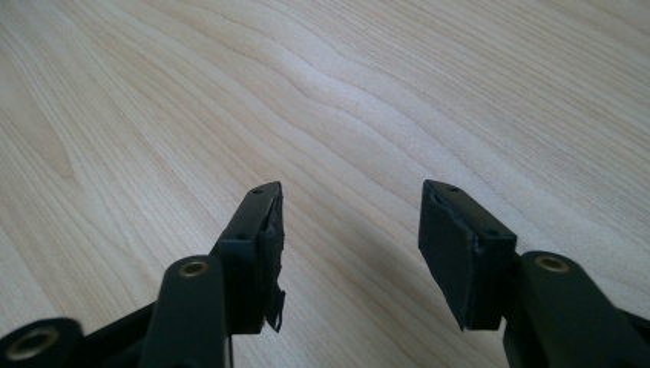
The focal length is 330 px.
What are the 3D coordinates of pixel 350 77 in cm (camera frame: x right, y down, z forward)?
(1.2, -5.0, 15.8)

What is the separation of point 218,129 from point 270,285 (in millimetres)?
104

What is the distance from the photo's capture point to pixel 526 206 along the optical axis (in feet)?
0.43

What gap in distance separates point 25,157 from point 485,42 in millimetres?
234

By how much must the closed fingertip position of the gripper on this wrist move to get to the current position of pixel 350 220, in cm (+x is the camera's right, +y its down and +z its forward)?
(0.2, 0.8, 2.6)

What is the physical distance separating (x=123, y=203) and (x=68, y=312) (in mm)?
51

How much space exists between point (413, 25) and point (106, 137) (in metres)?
0.16

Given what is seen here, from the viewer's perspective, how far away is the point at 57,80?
18.2 cm

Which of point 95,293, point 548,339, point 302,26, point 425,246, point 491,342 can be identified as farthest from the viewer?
point 302,26

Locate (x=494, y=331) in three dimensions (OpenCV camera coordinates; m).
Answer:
(0.061, 0.053, 0.119)

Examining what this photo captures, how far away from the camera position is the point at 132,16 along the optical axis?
0.618 ft

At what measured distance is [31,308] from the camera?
0.475 feet

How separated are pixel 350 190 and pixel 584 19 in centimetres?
13.3

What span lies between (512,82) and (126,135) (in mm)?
184

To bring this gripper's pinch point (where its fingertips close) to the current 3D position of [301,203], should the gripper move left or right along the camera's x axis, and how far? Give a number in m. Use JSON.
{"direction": "left", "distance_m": 0.019}

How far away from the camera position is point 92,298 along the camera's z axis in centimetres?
14.2

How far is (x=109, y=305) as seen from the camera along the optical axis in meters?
0.14

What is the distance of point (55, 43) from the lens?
19.0 centimetres

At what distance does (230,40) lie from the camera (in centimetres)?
17.4

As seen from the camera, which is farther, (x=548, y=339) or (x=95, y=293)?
(x=95, y=293)

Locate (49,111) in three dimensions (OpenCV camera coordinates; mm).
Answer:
(-146, -39, 176)

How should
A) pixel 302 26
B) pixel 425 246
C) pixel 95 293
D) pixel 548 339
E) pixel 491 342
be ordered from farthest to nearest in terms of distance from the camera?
1. pixel 302 26
2. pixel 95 293
3. pixel 491 342
4. pixel 425 246
5. pixel 548 339

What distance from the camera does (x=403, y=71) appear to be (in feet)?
0.51

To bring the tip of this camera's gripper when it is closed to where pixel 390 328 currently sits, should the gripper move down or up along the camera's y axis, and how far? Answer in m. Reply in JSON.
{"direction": "down", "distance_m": 0.048}

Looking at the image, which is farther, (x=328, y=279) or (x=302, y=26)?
(x=302, y=26)

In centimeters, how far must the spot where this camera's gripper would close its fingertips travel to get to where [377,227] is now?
2.9
